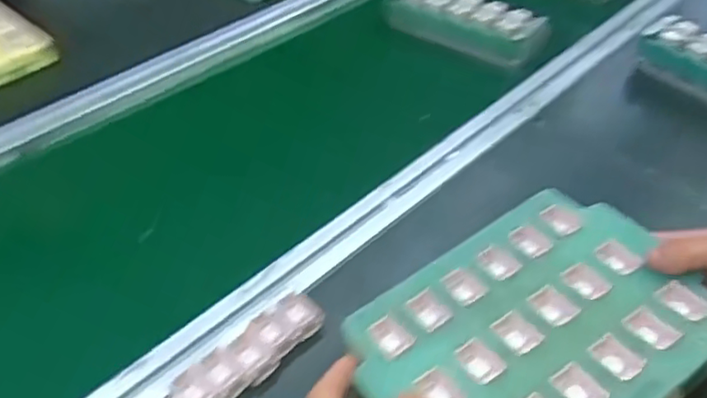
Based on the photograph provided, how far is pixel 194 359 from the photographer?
18.12 inches

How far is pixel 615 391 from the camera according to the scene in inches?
14.09

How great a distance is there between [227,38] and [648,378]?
2.060 feet

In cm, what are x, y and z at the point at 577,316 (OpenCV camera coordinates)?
(14.5, 7.6, 39.8)

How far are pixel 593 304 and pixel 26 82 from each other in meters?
0.669

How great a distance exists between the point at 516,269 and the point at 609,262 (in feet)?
0.217

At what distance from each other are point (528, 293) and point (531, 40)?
1.279 ft

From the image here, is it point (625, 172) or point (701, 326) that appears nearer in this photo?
point (701, 326)

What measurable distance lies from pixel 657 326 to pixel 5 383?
48.5cm

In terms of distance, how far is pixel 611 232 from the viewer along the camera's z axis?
0.444 metres

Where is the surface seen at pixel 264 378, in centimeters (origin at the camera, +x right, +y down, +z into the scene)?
(-6.1, 12.5, 45.2)

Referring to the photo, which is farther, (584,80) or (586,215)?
(584,80)

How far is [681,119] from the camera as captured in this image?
64.5 centimetres

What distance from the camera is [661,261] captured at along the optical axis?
0.406 metres

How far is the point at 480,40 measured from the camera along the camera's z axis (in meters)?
0.741

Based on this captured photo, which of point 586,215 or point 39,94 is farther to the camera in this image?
point 39,94

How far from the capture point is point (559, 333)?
395mm

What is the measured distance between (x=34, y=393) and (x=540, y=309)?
39.8 cm

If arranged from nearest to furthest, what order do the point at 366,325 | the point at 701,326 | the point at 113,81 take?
the point at 701,326 < the point at 366,325 < the point at 113,81

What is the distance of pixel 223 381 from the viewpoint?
17.74 inches

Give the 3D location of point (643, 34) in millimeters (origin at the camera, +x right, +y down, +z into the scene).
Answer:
(319, -181, 670)

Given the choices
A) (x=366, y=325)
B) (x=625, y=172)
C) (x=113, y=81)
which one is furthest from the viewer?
(x=113, y=81)

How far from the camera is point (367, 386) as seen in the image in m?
0.410
